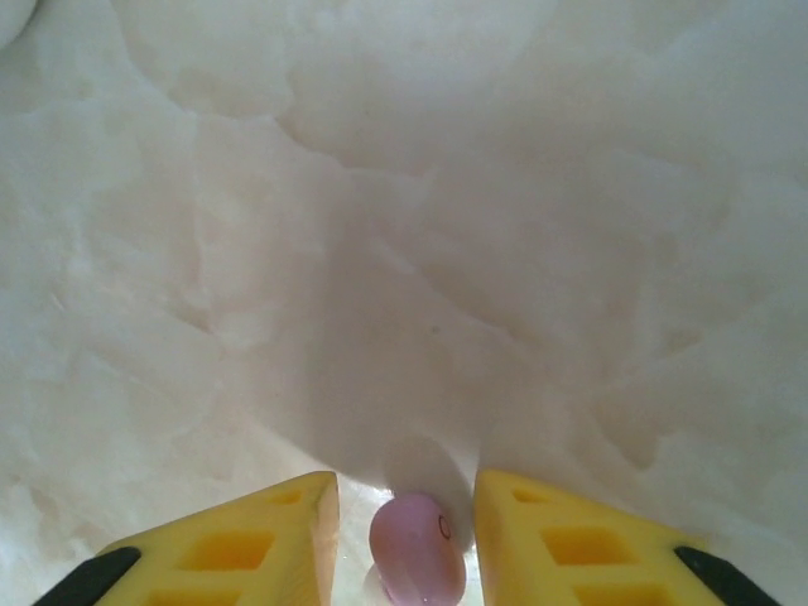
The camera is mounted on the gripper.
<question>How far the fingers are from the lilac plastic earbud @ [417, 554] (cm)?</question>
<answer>1.1 centimeters</answer>
